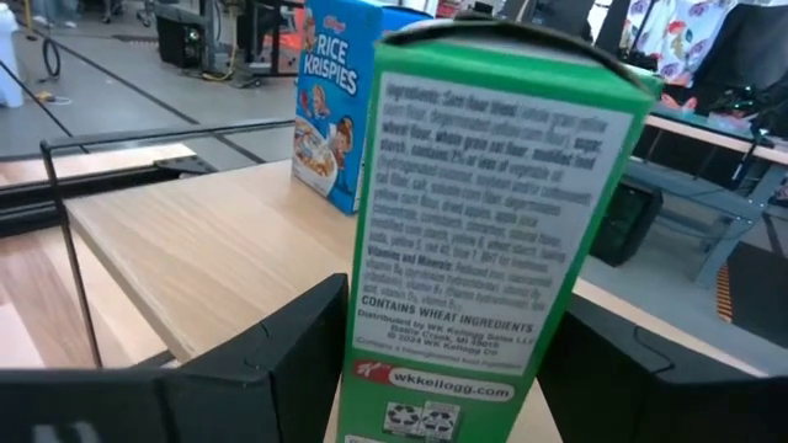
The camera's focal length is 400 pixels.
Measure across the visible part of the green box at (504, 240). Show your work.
True span ≈ 4.3 cm
Opposite edges: (358, 226), (587, 249)
Apparent span = sqrt((587 - 358)^2 + (249 - 226)^2) = 230 px
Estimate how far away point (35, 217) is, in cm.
41.1
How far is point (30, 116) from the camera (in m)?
2.627
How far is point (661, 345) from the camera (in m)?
0.066
